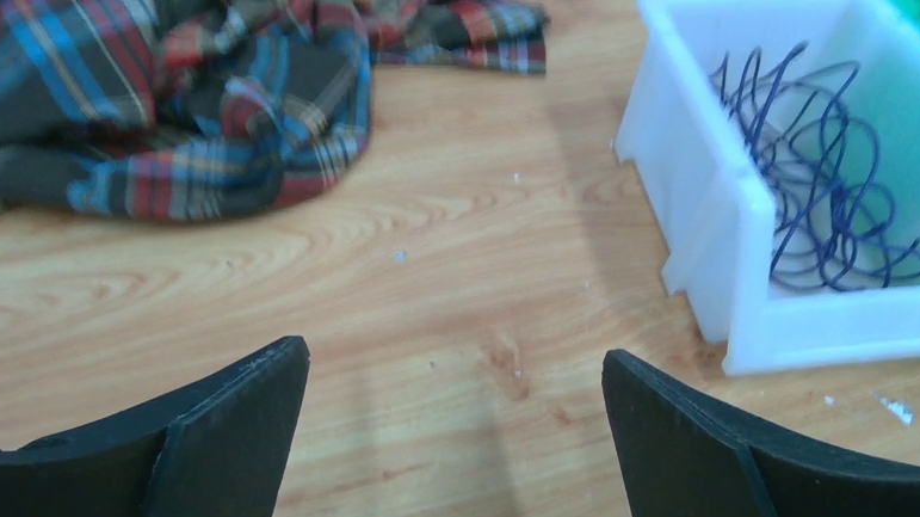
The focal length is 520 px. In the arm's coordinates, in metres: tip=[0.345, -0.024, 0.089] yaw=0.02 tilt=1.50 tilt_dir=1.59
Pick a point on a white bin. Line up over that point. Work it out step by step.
White bin: pixel (784, 331)
Going straight down, the gripper lands at: (463, 445)
Gap right in the image ≈ 0.118 m
Gap up in the image ≈ 0.026 m
Image right, in the arm's axes = (cos(yaw), sin(yaw)) = (cos(0.02), sin(0.02)) = (1.000, 0.020)
Image up, in the arm's axes = (-sin(yaw), cos(yaw)) = (-0.020, 1.000)
Move = gap right × image right + gap up × image up = 0.118 × (1.000, 0.020) + 0.026 × (-0.020, 1.000) = (0.117, 0.028) m
Goal = tip + move = (0.345, -0.024) + (0.117, 0.028) = (0.462, 0.004) m
Distance to move = √(0.117² + 0.028²) = 0.120 m
Lined up to begin with (within 0.02 m)? 0.120 ≥ 0.02, so no
